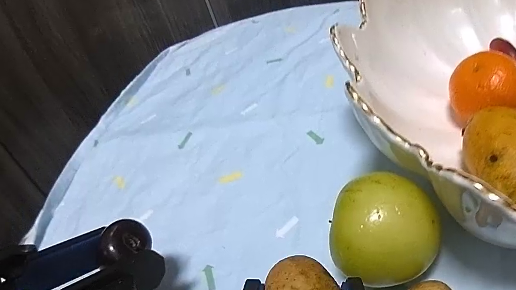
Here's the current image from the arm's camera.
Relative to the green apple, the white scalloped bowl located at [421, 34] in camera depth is farther.
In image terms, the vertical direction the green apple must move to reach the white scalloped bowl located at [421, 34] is up.
